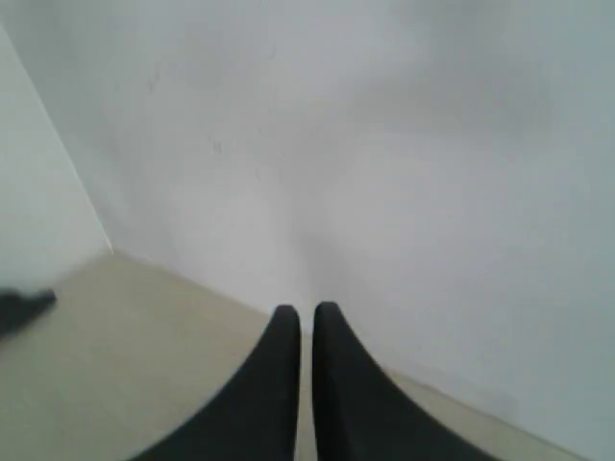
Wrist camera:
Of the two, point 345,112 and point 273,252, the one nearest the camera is point 345,112.
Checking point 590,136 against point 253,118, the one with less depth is point 590,136.
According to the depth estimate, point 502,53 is 340mm from the camera.
